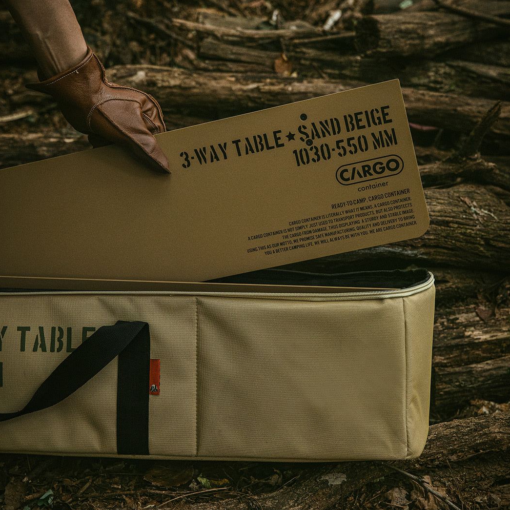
How much is the width of the twig seen at (244, 31) (centimeters)?
Answer:
1.6 centimetres
Of the brown leather glove seen at (108, 111) and the twig seen at (244, 31), which is a longer way from the camera?
Answer:
the twig
What's the real length of the twig seen at (244, 31), longest dimension (centimeters)?
Answer:
27.7 centimetres
